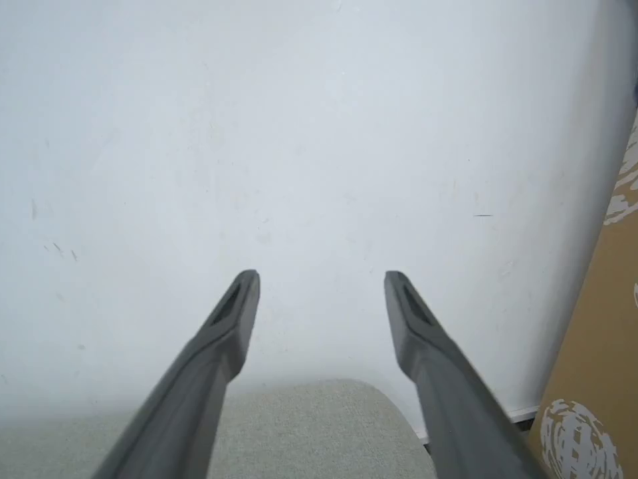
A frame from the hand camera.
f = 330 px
> how far between the pale wall at <232, 133> and pixel <199, 153>
5.3 centimeters
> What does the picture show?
Two dark gripper fingers point toward a scuffed pale wall, with a grey rounded surface below and a brown patterned panel at the right.
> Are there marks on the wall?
Yes, the wall has several small dark marks.
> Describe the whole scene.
A scuffed, pale wall fills most of the view behind two dark gripper fingers. Below them is a grey surface with a rounded corner, and a brown panel with white patterns stands at the right edge. Nothing is held between the fingers.
> Can you tell me whether pixel <598, 448> or the pale wall at <232, 133> is closer to the camera?
The pale wall at <232, 133>
> Please report the distance between the lens and pixel <461, 297>.
64.0 centimeters
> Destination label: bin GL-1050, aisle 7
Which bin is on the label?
Bin GL-1050
